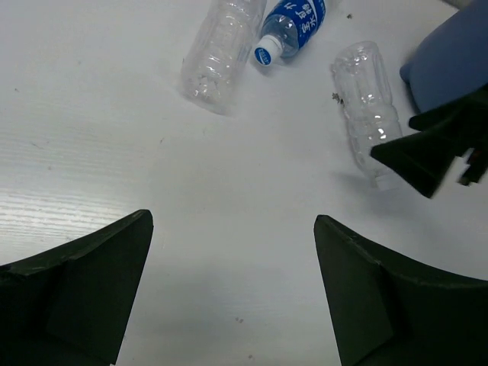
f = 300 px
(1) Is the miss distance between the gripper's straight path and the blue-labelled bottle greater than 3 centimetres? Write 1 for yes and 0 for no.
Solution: 1
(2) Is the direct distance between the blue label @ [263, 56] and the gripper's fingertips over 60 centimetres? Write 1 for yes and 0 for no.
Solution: 0
